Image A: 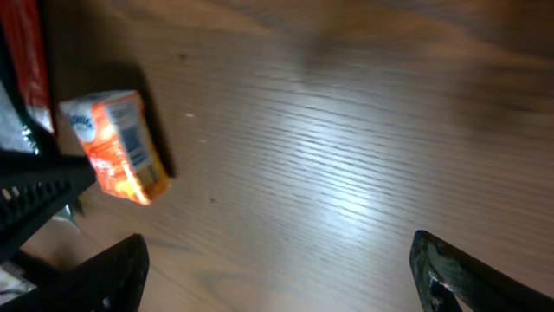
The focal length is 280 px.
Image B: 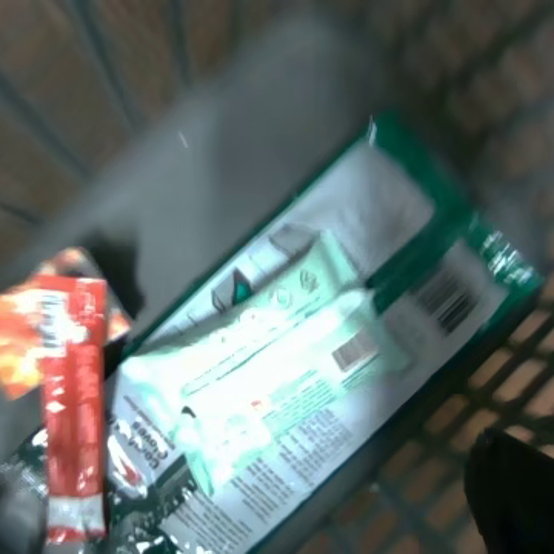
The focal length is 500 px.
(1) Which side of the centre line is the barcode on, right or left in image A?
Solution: left
